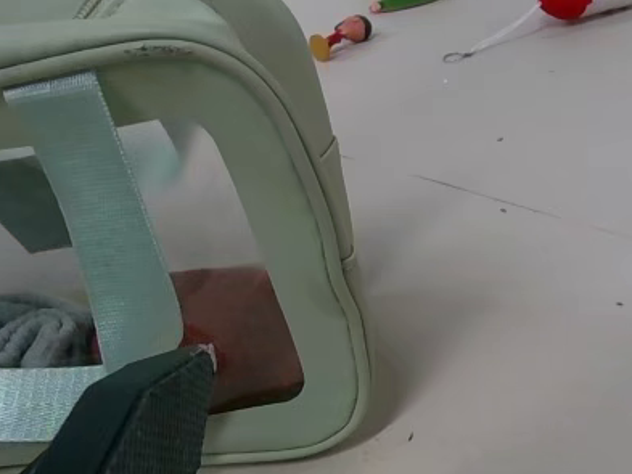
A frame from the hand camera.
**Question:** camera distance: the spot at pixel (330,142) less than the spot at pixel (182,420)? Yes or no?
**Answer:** No.

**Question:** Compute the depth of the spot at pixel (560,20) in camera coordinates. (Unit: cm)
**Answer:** 51.0

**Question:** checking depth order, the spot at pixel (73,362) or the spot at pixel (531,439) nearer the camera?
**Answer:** spot at pixel (531,439)

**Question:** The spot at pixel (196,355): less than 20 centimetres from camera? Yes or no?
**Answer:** Yes.

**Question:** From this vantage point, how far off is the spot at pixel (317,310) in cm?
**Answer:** 19.7

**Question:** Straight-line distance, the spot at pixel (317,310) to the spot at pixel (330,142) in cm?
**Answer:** 5.2

